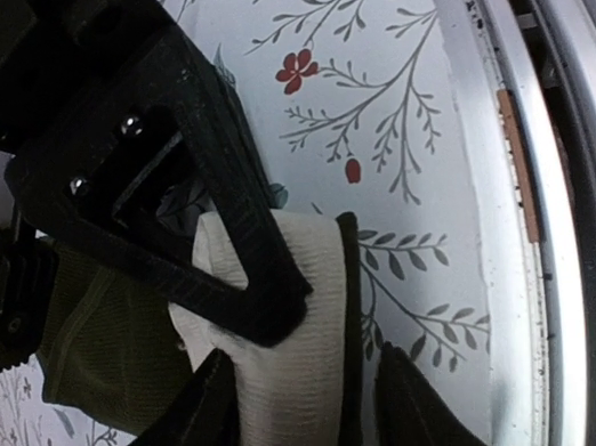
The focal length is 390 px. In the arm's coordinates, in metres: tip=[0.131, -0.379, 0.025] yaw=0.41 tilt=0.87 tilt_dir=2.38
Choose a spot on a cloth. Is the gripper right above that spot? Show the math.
Cloth: at (113, 362)
Going straight down, the gripper lands at: (308, 365)
Error right in the picture ≈ -0.095 m
Error up in the picture ≈ -0.014 m
Picture right, in the arm's axes = (cos(yaw), sin(yaw)) = (cos(0.41), sin(0.41)) = (0.917, 0.399)
Picture up, in the arm's axes = (-sin(yaw), cos(yaw)) = (-0.399, 0.917)
Move = error right × picture right + error up × picture up = -0.095 × (0.917, 0.399) + (-0.014) × (-0.399, 0.917) = (-0.082, -0.051) m
Goal = tip + move = (0.131, -0.379) + (-0.082, -0.051) = (0.049, -0.430) m
Distance to move = √((-0.082)² + (-0.051)²) = 0.097 m
Lined up (within 0.02 m)? 0.097 ≥ 0.02, so no
